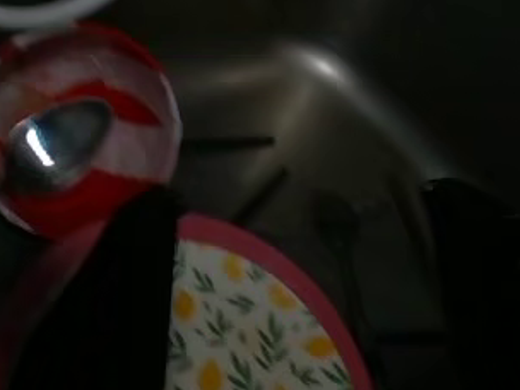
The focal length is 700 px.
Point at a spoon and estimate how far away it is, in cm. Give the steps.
Location: (53, 144)
Endpoints: (7, 147), (100, 147)
Span in pixels = 100 - 7 = 93 px
Actual span: about 4.9 cm
Distance = focal length * actual span / span in pixels = 700 * 4.9 / 93 = 36.9 cm
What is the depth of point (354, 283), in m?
0.453
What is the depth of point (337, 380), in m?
0.349
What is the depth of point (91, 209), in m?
0.381
